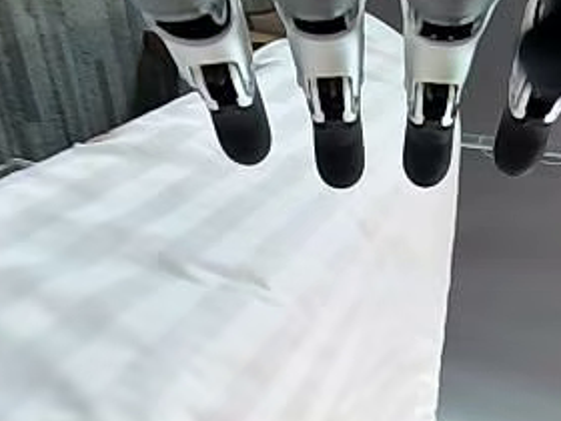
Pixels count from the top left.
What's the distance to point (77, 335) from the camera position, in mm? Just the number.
287
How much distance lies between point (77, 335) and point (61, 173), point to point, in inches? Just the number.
5.1
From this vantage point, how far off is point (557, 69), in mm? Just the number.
61
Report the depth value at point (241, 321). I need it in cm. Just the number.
34.4
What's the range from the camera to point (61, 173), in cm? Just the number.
39.1
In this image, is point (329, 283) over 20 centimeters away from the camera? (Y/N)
Y.
